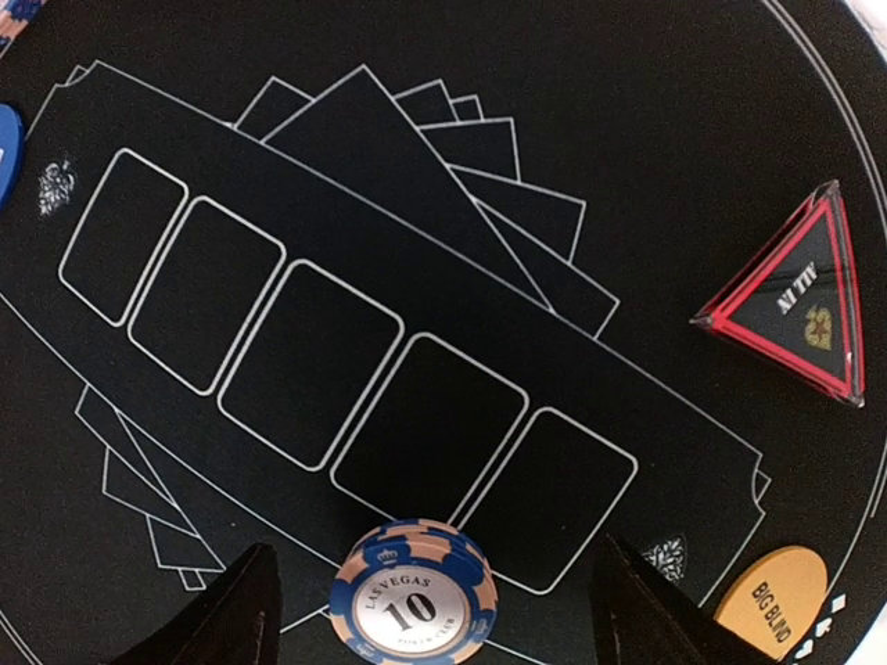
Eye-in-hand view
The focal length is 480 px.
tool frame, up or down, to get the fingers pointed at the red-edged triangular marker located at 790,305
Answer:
up
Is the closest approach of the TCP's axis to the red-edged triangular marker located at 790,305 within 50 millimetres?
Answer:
no
